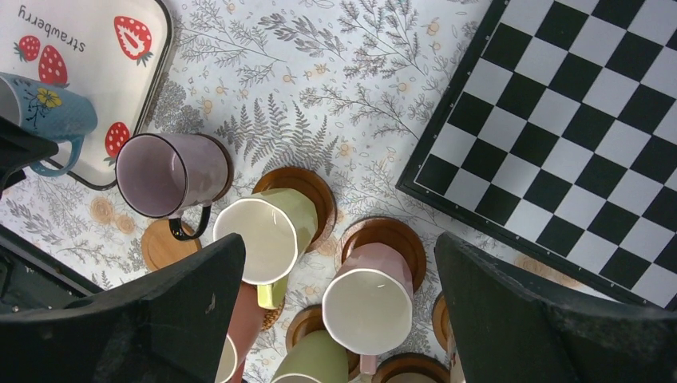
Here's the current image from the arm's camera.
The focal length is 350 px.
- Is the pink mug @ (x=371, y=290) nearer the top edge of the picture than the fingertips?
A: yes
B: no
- B
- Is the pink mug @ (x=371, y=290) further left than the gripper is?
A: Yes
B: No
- B
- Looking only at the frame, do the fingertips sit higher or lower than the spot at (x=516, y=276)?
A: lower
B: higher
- B
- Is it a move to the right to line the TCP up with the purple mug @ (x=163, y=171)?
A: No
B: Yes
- A
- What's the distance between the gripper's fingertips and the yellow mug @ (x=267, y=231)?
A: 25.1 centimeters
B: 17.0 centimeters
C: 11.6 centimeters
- A
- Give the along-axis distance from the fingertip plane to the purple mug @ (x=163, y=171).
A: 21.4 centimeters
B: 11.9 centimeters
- A
